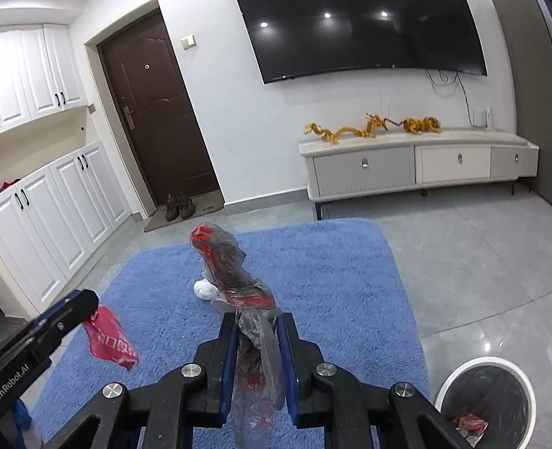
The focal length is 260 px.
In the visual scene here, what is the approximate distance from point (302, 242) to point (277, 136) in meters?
1.271

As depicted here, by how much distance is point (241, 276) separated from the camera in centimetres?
12.5

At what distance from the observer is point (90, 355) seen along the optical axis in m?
0.319

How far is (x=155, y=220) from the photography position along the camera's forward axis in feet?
7.389

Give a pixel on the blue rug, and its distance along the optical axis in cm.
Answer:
(345, 265), 39.0 cm

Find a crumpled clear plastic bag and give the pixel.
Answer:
(237, 295)

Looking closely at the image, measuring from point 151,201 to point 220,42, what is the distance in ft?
5.847

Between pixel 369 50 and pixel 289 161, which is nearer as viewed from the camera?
pixel 369 50

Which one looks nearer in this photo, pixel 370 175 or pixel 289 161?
pixel 370 175

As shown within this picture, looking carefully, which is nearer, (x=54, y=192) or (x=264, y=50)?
(x=264, y=50)

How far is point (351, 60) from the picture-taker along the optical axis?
1.259 m

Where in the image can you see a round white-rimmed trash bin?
(484, 408)

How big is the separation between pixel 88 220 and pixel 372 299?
2.226 meters

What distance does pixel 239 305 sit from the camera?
119mm

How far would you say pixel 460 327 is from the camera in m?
0.675

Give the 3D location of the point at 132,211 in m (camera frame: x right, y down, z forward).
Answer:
(-1.460, -0.166, 2.375)

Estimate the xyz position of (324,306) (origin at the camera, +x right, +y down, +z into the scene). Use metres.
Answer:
(0.066, 0.107, 0.329)

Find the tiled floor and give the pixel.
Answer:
(492,257)

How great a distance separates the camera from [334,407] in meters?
0.059

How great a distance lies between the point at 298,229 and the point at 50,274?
181.4 centimetres

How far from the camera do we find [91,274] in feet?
5.385
